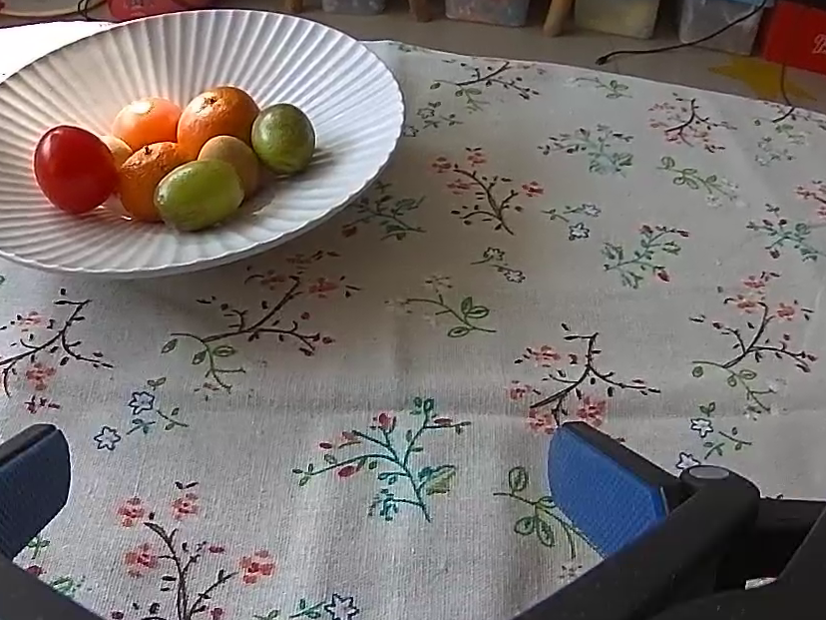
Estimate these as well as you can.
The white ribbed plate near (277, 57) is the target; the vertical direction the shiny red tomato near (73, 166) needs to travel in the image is up.
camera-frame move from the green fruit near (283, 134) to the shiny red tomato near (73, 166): 3 inches to the left, 1 inch down and 0 inches back
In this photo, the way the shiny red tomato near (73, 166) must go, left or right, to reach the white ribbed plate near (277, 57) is right.
